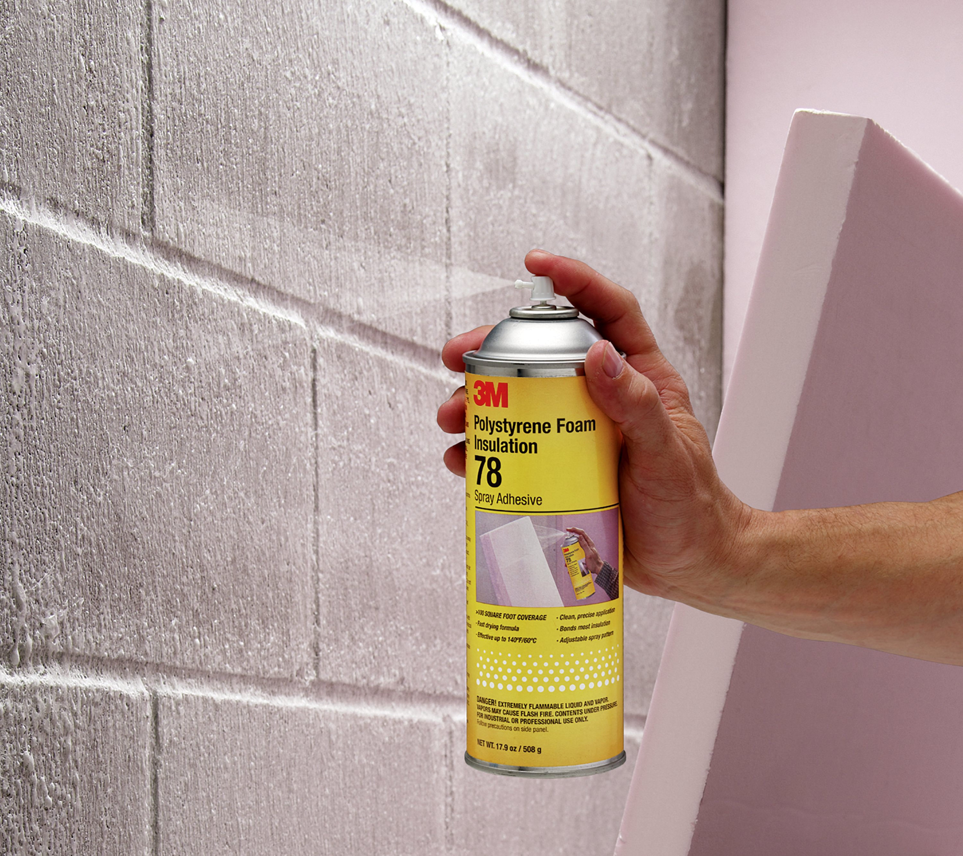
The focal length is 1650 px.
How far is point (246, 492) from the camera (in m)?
0.82
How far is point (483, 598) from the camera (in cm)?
70.7
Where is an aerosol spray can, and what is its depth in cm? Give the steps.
Position in the image: (522, 554)
Edge pixels: (533, 280), (549, 773)
Apparent size = sqrt((549 - 533)**2 + (773 - 280)**2) = 493 px
Actual size ~ 20.8 cm
Distance from the camera = focal length * actual size / apparent size = 1650 * 20.8 / 493 = 69.6 cm
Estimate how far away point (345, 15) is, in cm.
88.9
